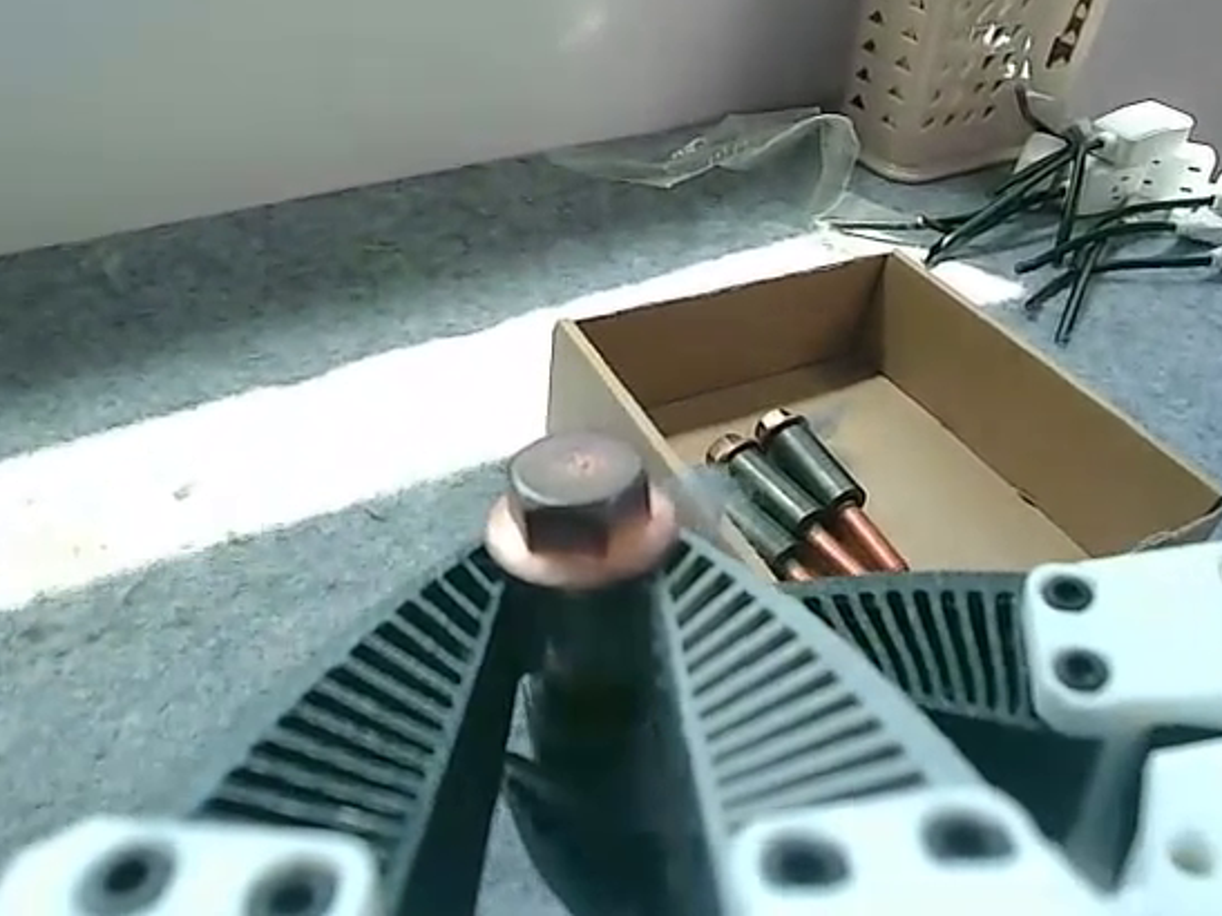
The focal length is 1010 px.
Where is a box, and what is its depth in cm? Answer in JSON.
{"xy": [988, 459], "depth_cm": 36.8}
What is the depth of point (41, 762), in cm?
24.5
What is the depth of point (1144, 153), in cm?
53.9
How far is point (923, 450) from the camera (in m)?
0.369
